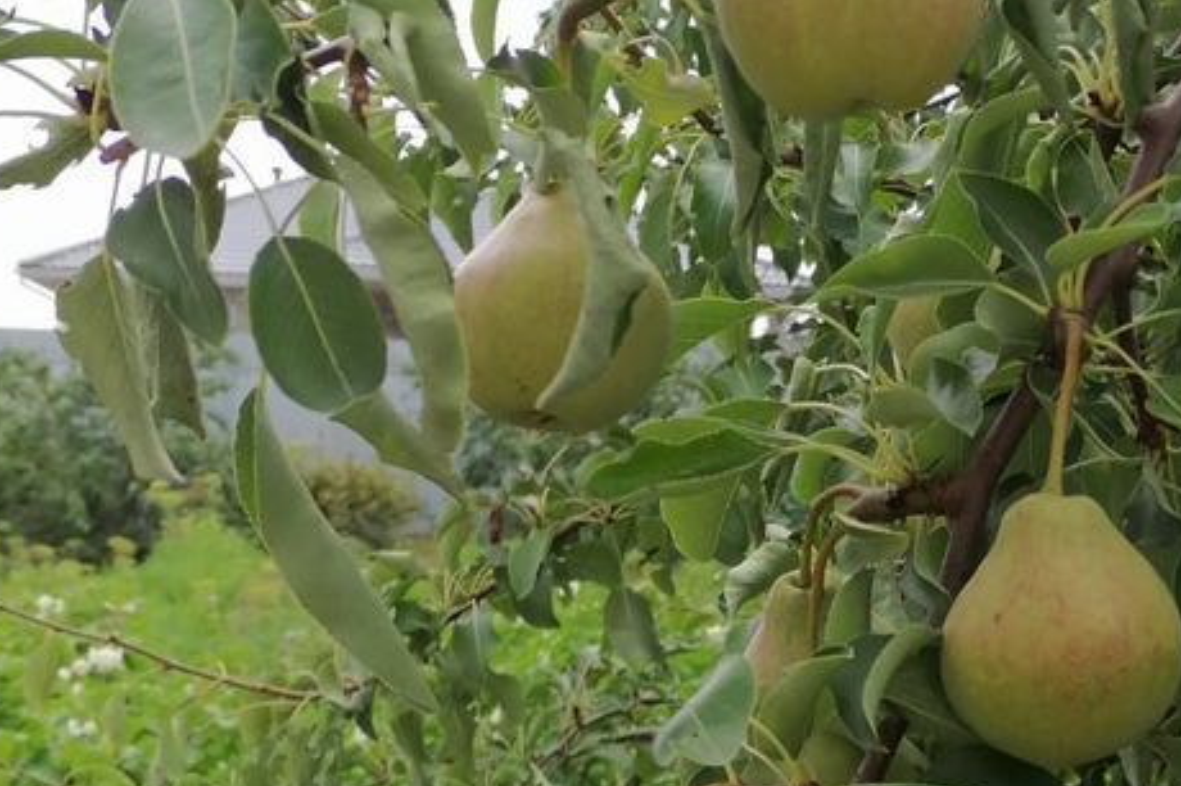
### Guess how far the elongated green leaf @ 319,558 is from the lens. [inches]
30.9 inches.

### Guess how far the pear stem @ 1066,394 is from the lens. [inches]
34.2 inches.

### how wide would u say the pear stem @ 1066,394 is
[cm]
0.4 centimeters.

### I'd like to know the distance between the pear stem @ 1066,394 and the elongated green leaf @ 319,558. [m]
0.218 meters.

